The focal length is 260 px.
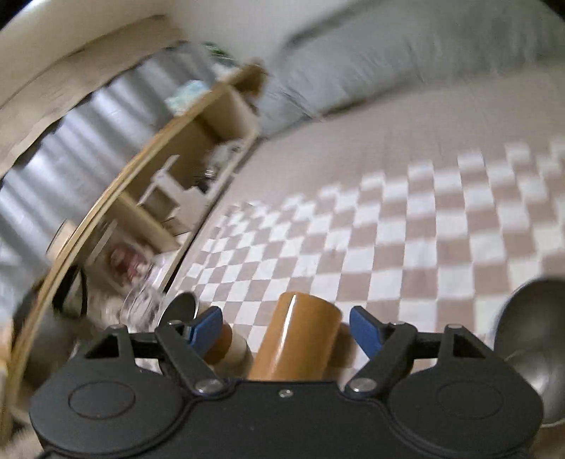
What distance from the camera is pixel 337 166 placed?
64.8 cm

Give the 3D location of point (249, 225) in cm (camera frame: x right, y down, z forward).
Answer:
(-8.0, -4.0, 53.6)

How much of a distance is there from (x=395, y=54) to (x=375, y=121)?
0.28m

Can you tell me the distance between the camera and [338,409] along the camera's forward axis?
0.159 ft

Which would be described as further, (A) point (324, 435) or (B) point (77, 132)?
(B) point (77, 132)

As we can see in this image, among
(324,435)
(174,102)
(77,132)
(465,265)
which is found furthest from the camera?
(174,102)

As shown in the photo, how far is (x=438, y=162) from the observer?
33.6cm

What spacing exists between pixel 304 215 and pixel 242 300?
0.574 ft

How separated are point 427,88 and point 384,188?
597mm

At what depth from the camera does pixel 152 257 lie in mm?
741

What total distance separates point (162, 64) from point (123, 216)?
2.990 feet

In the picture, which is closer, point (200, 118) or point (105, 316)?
point (105, 316)

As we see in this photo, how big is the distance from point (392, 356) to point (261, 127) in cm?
106.8

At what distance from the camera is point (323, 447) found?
38mm

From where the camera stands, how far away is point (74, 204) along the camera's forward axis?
2.392ft

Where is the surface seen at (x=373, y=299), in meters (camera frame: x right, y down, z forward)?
(0.093, 0.060, 0.274)

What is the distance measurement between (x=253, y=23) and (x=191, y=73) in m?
0.44

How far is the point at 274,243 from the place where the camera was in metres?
0.45

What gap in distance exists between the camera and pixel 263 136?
3.363 ft

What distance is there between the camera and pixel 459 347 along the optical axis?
2.90 inches

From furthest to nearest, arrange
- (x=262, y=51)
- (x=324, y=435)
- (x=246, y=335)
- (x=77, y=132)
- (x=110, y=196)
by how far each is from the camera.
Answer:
(x=262, y=51)
(x=77, y=132)
(x=110, y=196)
(x=246, y=335)
(x=324, y=435)

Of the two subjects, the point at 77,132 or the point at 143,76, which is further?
the point at 143,76

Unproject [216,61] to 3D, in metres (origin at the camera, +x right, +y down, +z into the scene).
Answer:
(-0.375, -0.963, 1.098)
